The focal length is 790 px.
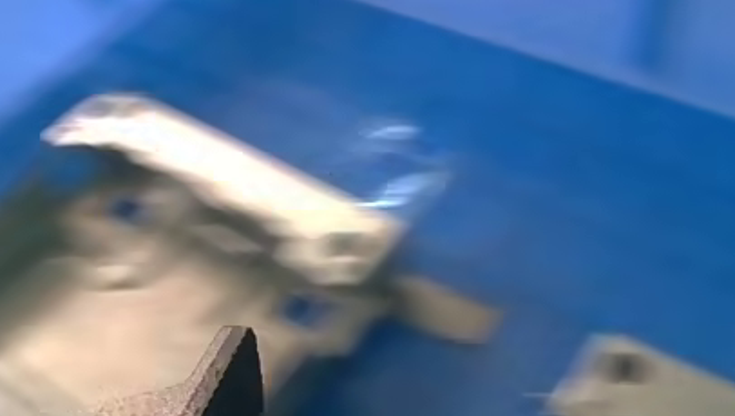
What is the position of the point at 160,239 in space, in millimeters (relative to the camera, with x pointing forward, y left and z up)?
(246, 61, -10)

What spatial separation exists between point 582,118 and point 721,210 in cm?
5.7

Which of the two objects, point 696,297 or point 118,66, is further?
point 118,66

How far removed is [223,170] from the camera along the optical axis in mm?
229

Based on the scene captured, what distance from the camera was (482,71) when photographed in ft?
0.931

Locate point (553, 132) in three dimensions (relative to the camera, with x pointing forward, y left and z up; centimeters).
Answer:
(26.0, -6.2, 2.5)

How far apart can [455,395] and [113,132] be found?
0.420ft

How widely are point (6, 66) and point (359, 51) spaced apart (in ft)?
0.412

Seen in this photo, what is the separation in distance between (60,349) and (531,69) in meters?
0.175

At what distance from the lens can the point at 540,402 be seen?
0.196m

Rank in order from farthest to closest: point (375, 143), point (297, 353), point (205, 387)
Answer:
point (375, 143) → point (297, 353) → point (205, 387)

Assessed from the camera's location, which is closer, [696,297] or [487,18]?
[696,297]

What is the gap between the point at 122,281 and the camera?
23.8 centimetres

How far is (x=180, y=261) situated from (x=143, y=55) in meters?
0.112

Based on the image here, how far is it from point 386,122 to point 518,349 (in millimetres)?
101

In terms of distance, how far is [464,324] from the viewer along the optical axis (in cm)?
21.6

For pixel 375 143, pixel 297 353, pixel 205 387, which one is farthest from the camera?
pixel 375 143

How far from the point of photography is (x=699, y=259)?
218mm

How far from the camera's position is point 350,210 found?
211 millimetres

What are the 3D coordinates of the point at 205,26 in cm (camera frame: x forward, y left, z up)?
(32.4, 6.1, 6.9)

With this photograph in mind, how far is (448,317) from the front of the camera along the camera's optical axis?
0.218m

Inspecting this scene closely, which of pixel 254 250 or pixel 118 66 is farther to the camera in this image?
pixel 118 66

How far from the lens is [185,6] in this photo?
13.18 inches
